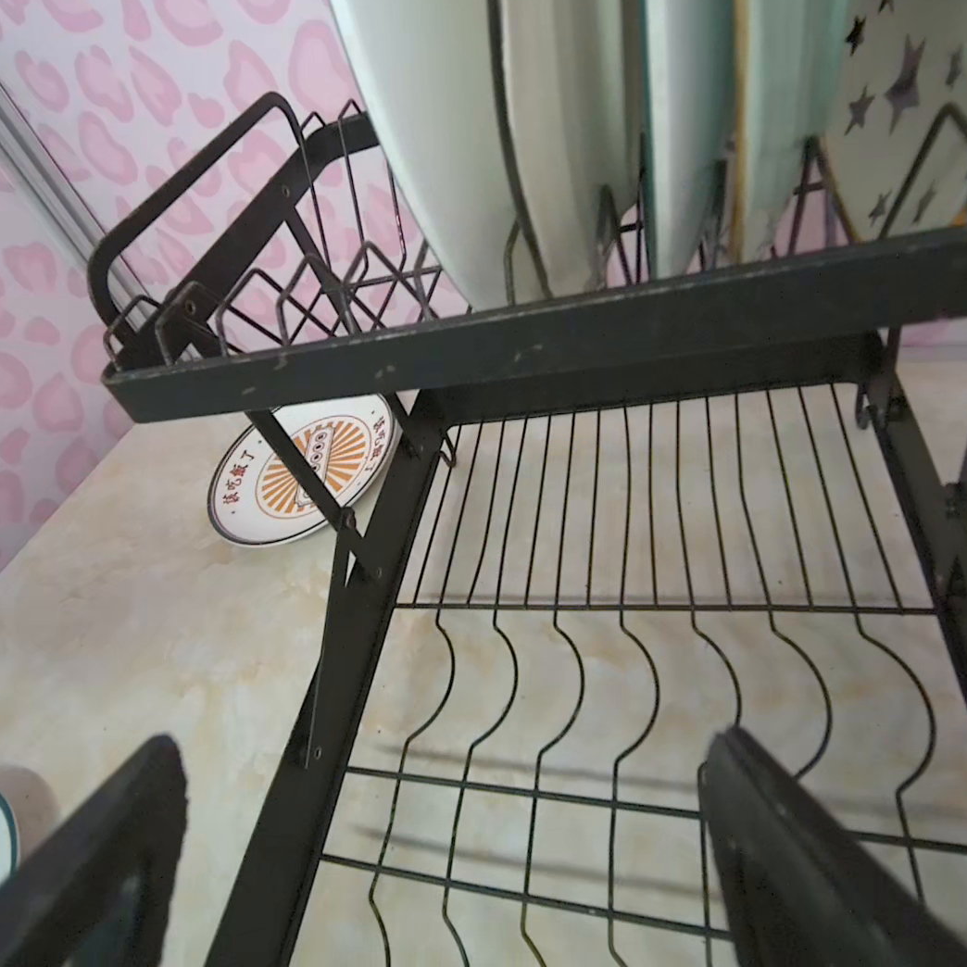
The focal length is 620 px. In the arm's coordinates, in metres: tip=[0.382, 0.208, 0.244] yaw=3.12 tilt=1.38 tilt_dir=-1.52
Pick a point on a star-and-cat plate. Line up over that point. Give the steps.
Star-and-cat plate: pixel (949, 30)
Where the gripper would land: below the picture
Error right in the picture ≈ 0.152 m
Error up in the picture ≈ 0.140 m
Picture right, in the arm's axes = (cos(yaw), sin(yaw)) = (cos(3.12), sin(3.12)) = (-1.000, 0.022)
Picture up, in the arm's axes = (-sin(yaw), cos(yaw)) = (-0.022, -1.000)
Move = error right × picture right + error up × picture up = 0.152 × (-1.000, 0.022) + 0.140 × (-0.022, -1.000) = (-0.155, -0.137) m
Goal = tip + move = (0.382, 0.208) + (-0.155, -0.137) = (0.227, 0.071) m
Distance to move = √((-0.155)² + (-0.137)²) = 0.207 m
Lined up already (within 0.02 m)? 0.207 ≥ 0.02, so no
